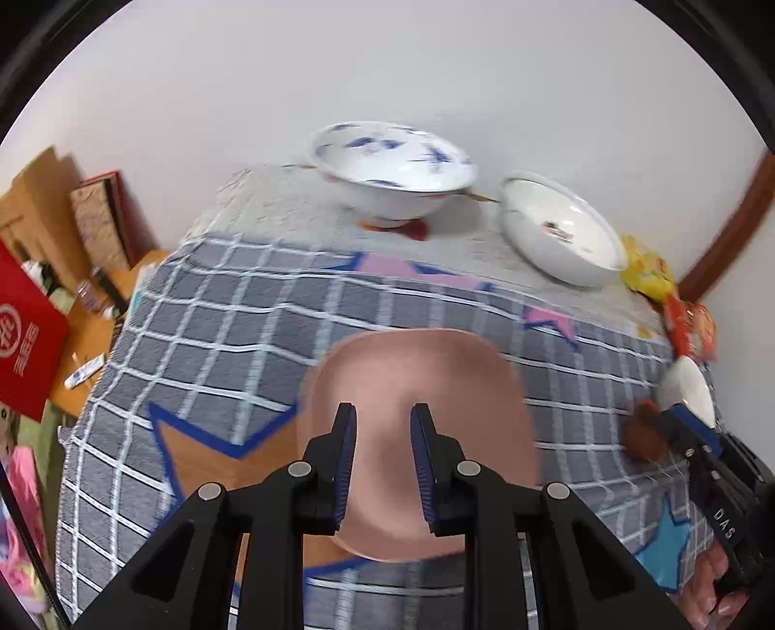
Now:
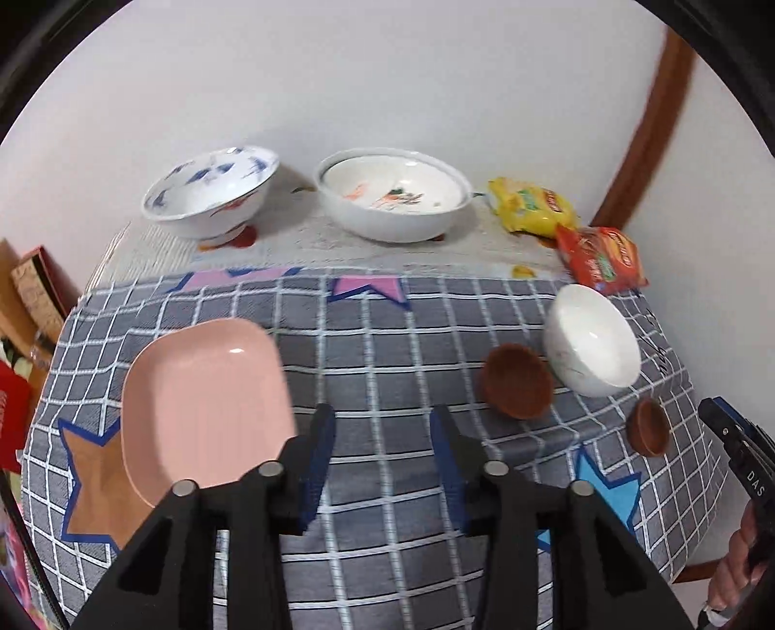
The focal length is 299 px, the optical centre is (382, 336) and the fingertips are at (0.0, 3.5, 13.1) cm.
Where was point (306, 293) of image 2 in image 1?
[503, 315]
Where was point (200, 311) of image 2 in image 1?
[394, 305]
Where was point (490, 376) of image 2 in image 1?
[636, 424]
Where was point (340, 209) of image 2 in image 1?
[528, 234]
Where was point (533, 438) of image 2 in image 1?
[650, 479]
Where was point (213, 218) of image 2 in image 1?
[408, 200]
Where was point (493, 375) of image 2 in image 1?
[638, 424]
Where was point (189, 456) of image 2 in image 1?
[389, 488]
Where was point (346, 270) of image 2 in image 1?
[531, 299]
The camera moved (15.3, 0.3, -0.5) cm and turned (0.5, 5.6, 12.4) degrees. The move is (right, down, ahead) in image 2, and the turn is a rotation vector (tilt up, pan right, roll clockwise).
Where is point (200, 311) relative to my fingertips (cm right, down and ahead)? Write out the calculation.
Match in image 1: (394, 305)
Lens distortion: too large to triangulate
Depth ~ 25.0 cm
Right of the camera ~ -17.6 cm
Down from the camera ~ -2.5 cm
Offset = (right, down, depth) - fingertips = (-17.6, -2.5, 25.0) - (0.0, 3.5, 13.1) = (-17.6, -6.0, 11.9) cm
If I closed now, would that point be between the fingertips? no
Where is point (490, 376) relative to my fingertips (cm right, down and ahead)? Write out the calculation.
Match in image 1: (636, 424)
Lens distortion: too large to triangulate
Depth ~ 24.1 cm
Right of the camera ~ 9.1 cm
Down from the camera ~ 3.4 cm
Offset = (right, down, depth) - fingertips = (9.1, 3.4, 24.1) - (0.0, 3.5, 13.1) = (9.1, -0.1, 11.0) cm
If I closed now, would that point be between the fingertips? no
